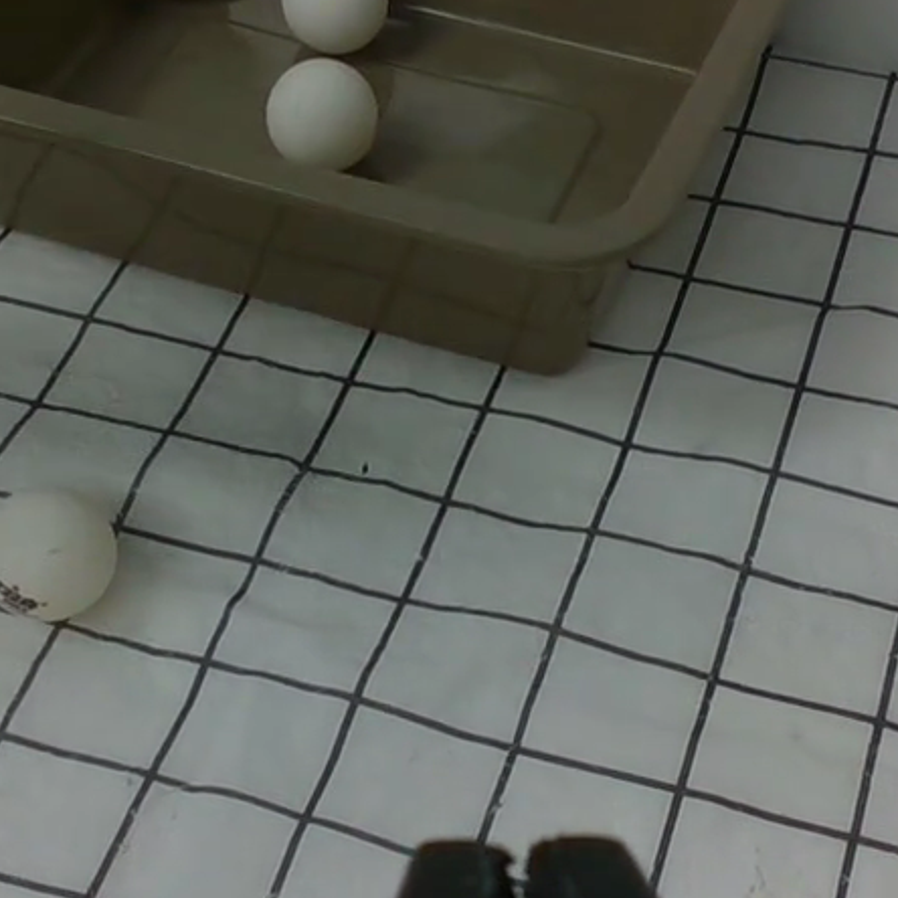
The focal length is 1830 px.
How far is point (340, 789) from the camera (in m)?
0.51
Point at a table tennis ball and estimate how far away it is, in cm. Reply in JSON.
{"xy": [43, 543], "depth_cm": 52.7}
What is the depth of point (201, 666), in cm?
53.7
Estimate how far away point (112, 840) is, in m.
0.50
